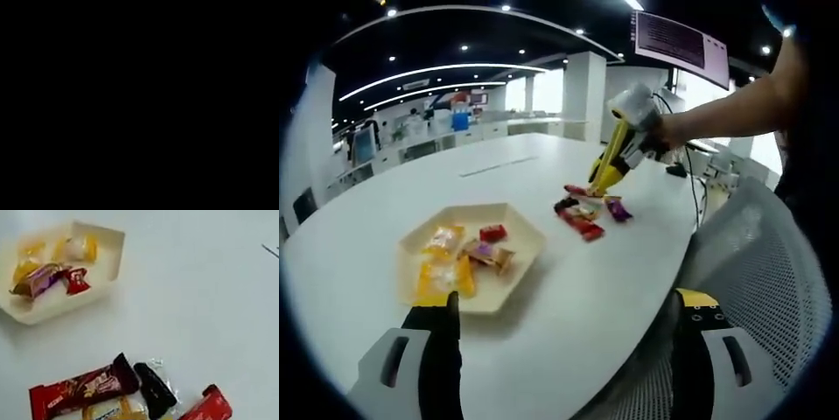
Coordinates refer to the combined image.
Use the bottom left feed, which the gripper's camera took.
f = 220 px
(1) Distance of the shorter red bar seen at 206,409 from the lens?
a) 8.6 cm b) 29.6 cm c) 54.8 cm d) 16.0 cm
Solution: d
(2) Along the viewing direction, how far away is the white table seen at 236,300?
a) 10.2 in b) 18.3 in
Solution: a
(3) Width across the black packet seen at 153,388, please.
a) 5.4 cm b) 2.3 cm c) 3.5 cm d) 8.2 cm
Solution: b
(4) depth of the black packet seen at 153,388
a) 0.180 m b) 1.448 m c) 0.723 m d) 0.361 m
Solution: a
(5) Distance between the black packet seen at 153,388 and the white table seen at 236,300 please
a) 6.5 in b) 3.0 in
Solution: a
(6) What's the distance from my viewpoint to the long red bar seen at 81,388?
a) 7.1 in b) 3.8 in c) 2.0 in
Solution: a
